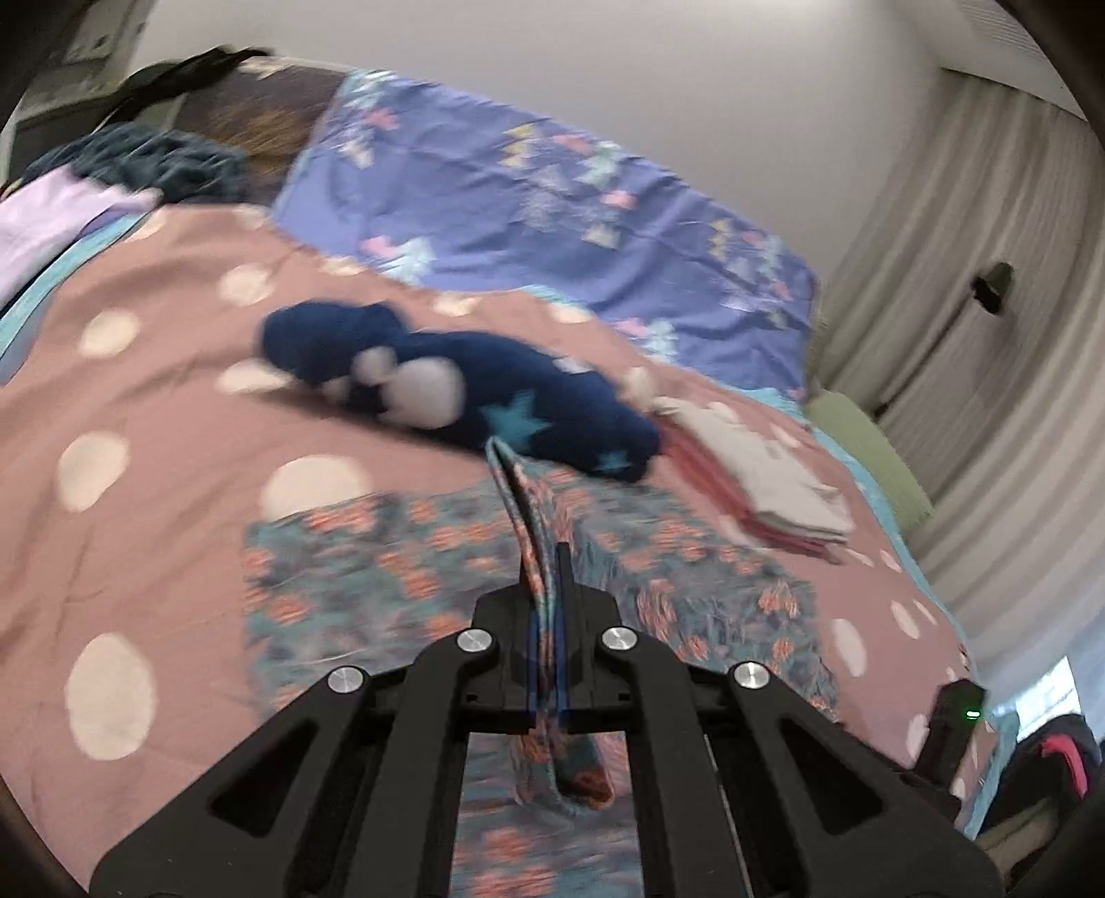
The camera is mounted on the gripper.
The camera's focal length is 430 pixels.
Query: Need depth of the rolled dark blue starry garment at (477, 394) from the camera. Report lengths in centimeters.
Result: approx. 33.4cm
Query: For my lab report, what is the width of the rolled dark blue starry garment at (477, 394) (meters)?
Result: approx. 0.099m
